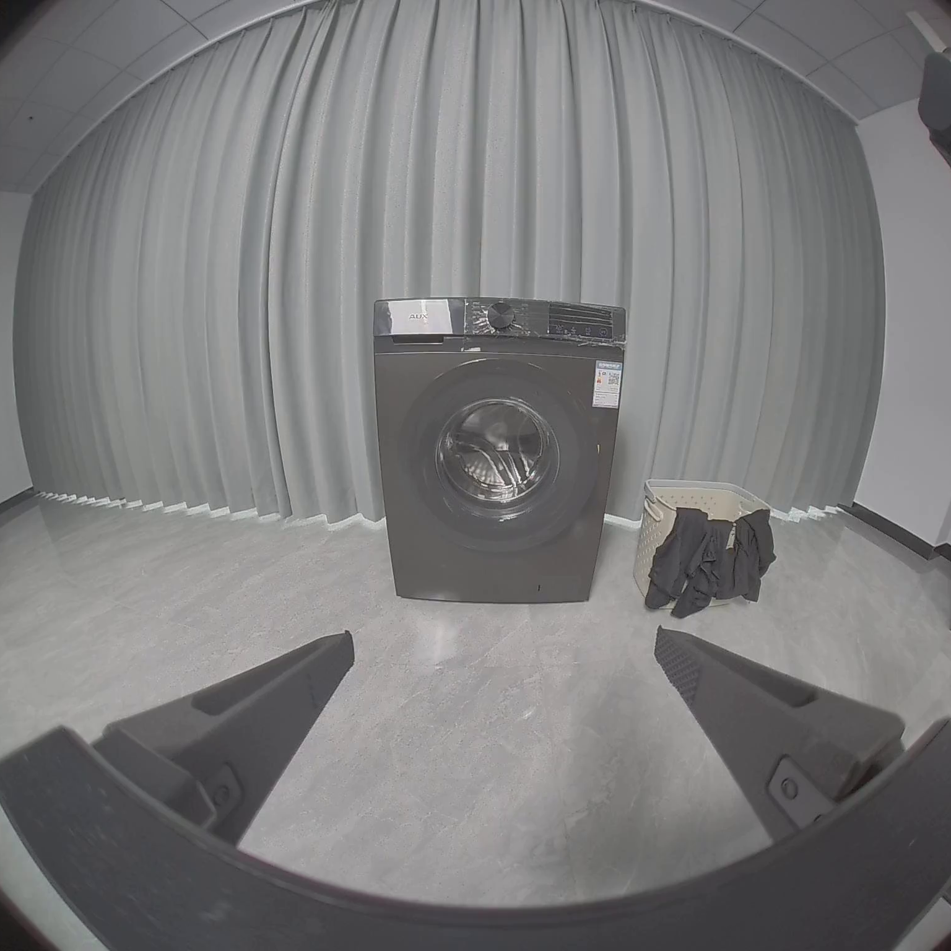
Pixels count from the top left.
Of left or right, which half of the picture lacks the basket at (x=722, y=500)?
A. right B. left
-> B
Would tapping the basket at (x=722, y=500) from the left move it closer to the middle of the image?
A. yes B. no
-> B
